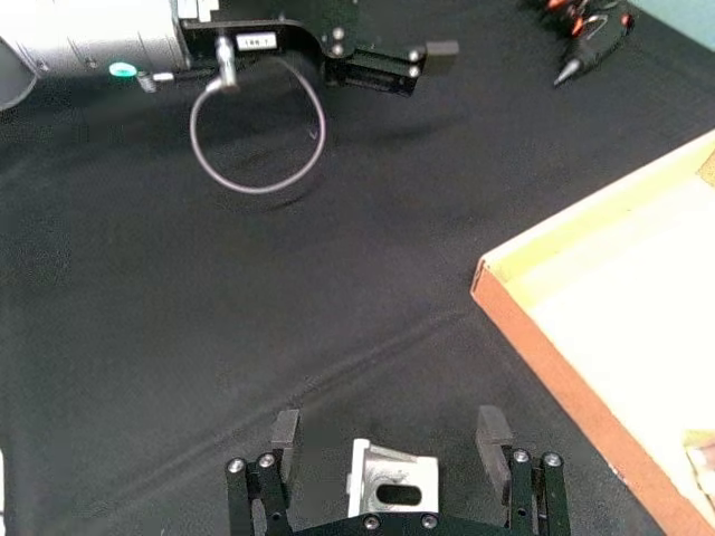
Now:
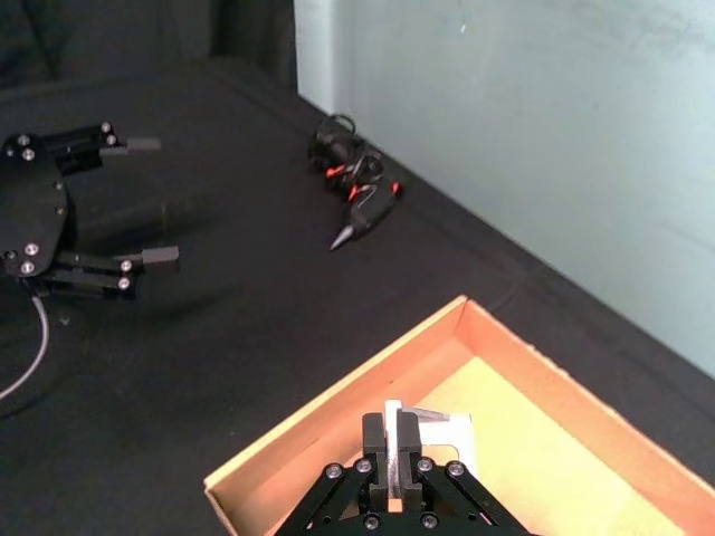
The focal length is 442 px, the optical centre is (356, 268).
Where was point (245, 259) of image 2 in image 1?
[464, 92]
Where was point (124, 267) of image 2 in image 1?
[411, 57]
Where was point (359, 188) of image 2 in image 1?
[585, 19]
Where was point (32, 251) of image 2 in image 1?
[339, 36]
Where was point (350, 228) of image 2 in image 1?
[576, 62]
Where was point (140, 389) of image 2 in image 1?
[387, 195]
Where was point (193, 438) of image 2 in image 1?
[442, 238]
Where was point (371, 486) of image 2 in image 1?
on the gripper
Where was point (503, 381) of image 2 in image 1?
out of view
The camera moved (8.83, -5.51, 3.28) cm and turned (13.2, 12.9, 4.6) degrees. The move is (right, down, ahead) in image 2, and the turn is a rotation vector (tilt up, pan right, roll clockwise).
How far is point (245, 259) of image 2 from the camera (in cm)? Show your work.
In image 1: (464, 92)
Lens distortion: small
Without the rotation = (464, 92) rotated by (-13.2, -12.9, -4.6) degrees = (349, 201)
Disparity in x = 349 - 245 = 104 px
Pixels from centre = 349 - 356 = -7 px
Depth = (focal length × move right - pixels from centre × move ahead) / disparity = (442 × 8.83 - (-7) × 3.28) / 104 = (3902.86 - (-22.96)) / 104 = 3925.82 / 104 = 37.7 cm
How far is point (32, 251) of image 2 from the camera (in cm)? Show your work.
In image 1: (339, 36)
Lens distortion: small
Without the rotation = (339, 36) rotated by (-13.2, -12.9, -4.6) degrees = (228, 154)
Disparity in x = 228 - 32 = 196 px
Pixels from centre = 228 - 356 = -128 px
Depth = (focal length × move right - pixels from centre × move ahead) / disparity = (442 × 8.83 - (-128) × 3.28) / 196 = (3902.86 - (-419.84)) / 196 = 4322.7 / 196 = 22.1 cm
